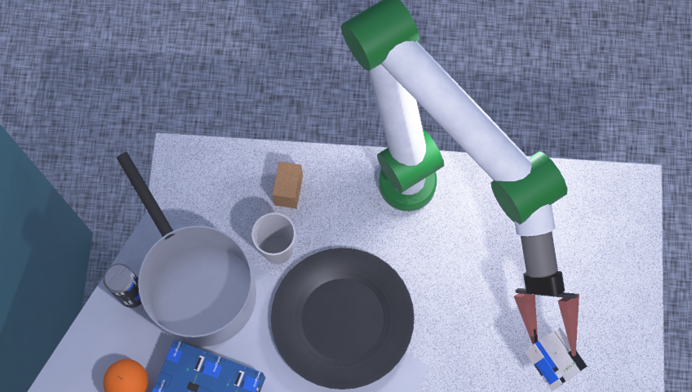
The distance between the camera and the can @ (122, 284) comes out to 1.97 meters.
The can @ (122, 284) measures 0.05 meters across.
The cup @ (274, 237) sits 2.12 meters from the camera.
